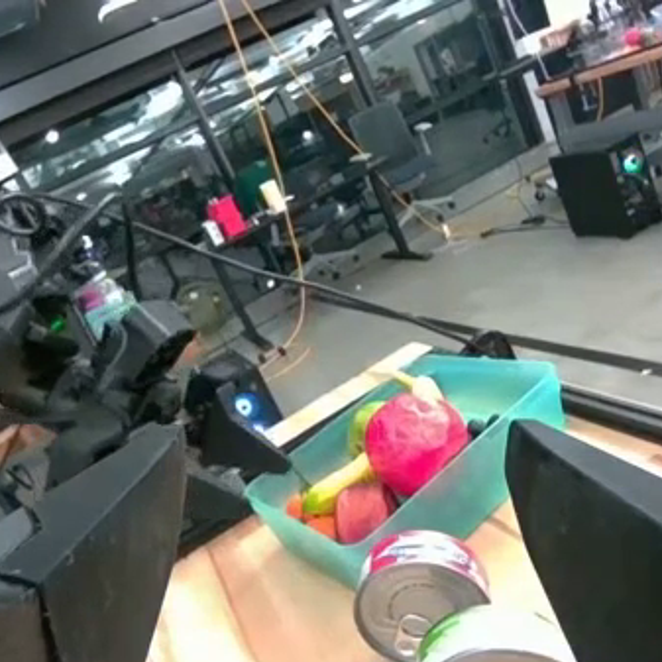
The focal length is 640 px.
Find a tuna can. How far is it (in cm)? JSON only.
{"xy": [423, 578], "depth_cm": 37.9}
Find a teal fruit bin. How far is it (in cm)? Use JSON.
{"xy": [462, 499], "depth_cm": 49.3}
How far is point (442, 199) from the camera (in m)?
5.11
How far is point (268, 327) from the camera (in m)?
4.69
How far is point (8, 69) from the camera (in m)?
4.42
